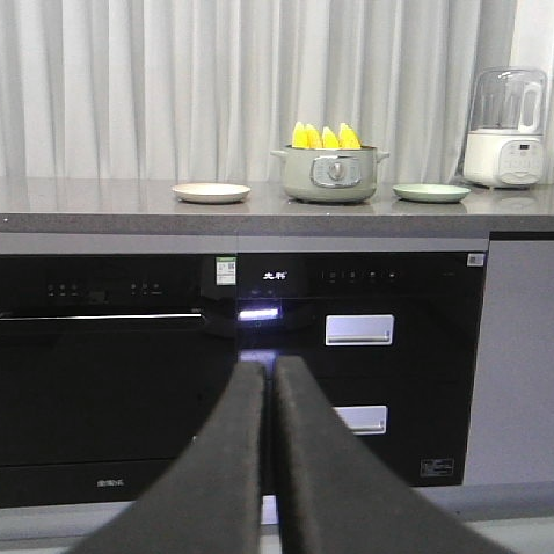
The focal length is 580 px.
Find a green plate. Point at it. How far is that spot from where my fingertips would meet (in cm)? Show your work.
Where the fingertips would meet: at (268, 397), depth ≈ 12.0 cm
Green plate: at (430, 192), depth ≈ 158.2 cm
Forward = object depth - fingertip depth = 158.2 - 12.0 = 146.2 cm
Right of the fingertips ≈ 44.7 cm
Down from the fingertips ≈ -19.6 cm
Distance = √(forward² + right² + down²) = √(146.2² + 44.7² + (-19.6)²) = 154.1 cm
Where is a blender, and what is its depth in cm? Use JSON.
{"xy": [502, 129], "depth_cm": 178.9}
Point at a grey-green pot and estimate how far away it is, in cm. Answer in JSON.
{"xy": [332, 174], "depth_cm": 134.4}
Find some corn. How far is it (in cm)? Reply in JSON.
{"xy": [326, 138], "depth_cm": 152.6}
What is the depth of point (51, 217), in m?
1.206
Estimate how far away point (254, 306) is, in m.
1.308
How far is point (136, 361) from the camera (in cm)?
129.5
